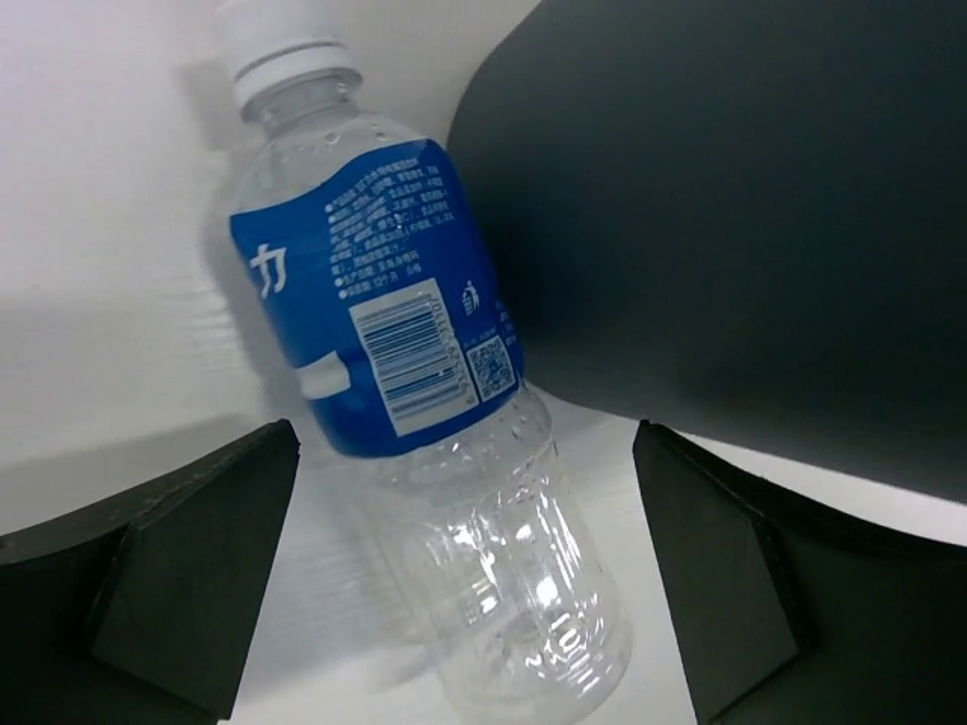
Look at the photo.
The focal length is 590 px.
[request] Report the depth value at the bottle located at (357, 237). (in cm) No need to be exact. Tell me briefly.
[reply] Estimated at 14 centimeters.
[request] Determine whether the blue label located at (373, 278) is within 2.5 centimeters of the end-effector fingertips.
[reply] no
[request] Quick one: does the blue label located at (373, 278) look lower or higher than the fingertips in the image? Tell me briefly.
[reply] The blue label located at (373, 278) is higher in the image.
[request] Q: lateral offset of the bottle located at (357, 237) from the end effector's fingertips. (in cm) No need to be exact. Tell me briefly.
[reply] For the bottle located at (357, 237): 2 centimeters to the left.
